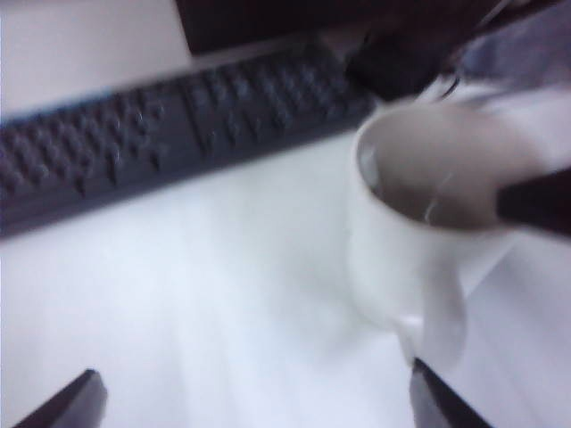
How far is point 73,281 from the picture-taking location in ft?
0.941

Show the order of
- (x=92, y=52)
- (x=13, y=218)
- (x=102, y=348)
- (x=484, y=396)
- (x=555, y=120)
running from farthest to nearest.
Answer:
1. (x=92, y=52)
2. (x=555, y=120)
3. (x=13, y=218)
4. (x=102, y=348)
5. (x=484, y=396)

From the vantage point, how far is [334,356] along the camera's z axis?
0.808ft

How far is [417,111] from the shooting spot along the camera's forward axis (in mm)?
206

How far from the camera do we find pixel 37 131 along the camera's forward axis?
1.160 ft

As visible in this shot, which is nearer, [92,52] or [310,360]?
[310,360]

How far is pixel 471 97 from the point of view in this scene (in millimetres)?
387

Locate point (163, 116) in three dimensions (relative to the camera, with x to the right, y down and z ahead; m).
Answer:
(-0.114, -0.087, 0.357)

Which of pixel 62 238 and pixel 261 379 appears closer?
pixel 261 379

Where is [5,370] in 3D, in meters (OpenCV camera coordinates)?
(-0.178, 0.096, 0.250)

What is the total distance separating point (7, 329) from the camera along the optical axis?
0.267m

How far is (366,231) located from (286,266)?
0.106 metres

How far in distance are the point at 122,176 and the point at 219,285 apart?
11.8cm

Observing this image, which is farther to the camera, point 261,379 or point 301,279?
point 301,279

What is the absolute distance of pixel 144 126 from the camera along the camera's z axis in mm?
350

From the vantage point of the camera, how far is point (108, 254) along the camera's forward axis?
11.79 inches

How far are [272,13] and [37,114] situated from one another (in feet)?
0.768

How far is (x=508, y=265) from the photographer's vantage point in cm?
27.9

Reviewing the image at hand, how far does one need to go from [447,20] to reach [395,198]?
0.271m

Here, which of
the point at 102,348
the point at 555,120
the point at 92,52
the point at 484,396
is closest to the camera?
the point at 484,396

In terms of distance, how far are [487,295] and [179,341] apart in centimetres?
20.1

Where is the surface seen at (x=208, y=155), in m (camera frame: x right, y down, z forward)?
(-0.068, -0.048, 0.326)

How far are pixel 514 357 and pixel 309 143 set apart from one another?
21.7 cm
